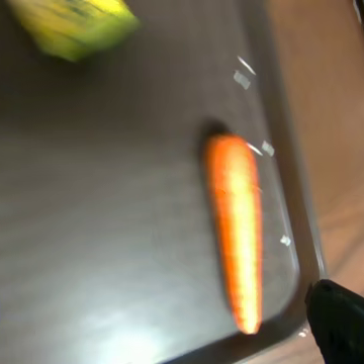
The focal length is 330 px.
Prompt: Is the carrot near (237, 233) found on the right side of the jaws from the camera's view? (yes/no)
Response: Yes

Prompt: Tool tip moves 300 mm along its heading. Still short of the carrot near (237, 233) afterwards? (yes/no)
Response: No

